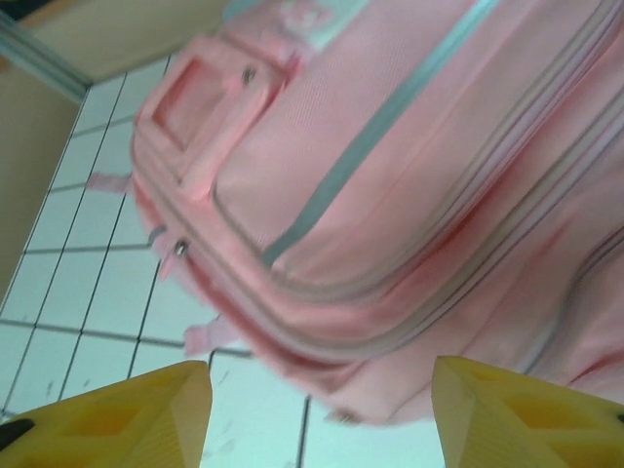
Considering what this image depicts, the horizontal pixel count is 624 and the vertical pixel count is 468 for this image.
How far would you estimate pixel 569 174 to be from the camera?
152 mm

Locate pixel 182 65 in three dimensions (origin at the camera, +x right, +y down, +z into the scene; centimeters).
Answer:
(-11.6, -15.6, 34.5)

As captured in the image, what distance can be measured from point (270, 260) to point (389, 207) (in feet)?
0.222

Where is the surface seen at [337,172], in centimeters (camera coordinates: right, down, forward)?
(1.3, -3.3, 19.4)

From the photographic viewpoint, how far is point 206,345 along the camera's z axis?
339 millimetres

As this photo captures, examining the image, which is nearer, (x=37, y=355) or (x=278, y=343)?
(x=278, y=343)

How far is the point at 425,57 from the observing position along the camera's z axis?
202mm

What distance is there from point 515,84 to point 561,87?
1.7 centimetres

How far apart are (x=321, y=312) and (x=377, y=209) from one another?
5.6 cm

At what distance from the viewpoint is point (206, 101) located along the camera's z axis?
0.319 metres

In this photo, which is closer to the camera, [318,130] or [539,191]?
[539,191]

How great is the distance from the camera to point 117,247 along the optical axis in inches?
17.93

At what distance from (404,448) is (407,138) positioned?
186 millimetres

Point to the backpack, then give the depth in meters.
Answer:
(409, 175), 0.177 meters

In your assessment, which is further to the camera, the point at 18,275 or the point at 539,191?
the point at 18,275

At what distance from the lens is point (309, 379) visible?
0.630 ft

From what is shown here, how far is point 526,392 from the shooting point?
7.0 cm

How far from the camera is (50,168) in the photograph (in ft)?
2.037
